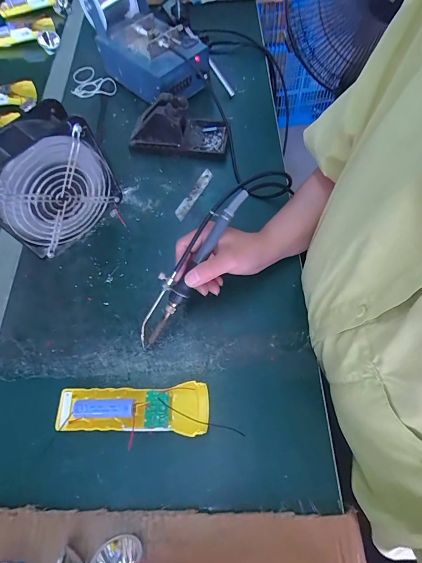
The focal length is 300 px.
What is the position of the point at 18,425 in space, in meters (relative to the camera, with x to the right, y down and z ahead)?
(-0.219, 0.164, 0.345)

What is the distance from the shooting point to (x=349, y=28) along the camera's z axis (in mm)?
499

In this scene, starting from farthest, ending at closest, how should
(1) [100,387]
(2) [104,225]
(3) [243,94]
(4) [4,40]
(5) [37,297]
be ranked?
(4) [4,40] > (3) [243,94] > (2) [104,225] > (5) [37,297] > (1) [100,387]

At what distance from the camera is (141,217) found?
454 millimetres

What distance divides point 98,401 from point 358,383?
25.5 centimetres

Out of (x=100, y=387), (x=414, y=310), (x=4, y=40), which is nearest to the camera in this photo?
(x=414, y=310)

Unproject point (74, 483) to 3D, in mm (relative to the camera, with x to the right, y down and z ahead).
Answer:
(-141, 209, 315)

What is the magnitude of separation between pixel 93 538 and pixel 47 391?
0.156 meters

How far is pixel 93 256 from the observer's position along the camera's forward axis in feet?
1.401

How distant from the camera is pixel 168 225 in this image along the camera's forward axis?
444mm

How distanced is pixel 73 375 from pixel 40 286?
0.446ft

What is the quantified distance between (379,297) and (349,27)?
1.679ft

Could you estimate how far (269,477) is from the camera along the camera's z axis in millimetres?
307

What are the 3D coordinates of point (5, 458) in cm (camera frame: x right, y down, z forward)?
(-22.3, 19.2, 33.0)

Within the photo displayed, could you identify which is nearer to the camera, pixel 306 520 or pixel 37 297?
pixel 306 520

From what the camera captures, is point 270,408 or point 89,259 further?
point 89,259

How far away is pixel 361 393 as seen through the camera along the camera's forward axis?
25.2 centimetres

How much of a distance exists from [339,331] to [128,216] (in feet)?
1.085

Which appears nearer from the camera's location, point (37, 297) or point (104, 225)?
point (37, 297)

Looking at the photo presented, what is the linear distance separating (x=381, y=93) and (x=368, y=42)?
0.386 metres

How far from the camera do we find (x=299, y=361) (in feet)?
1.157

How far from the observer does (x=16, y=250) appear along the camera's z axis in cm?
42.2

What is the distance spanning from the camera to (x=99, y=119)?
0.552m
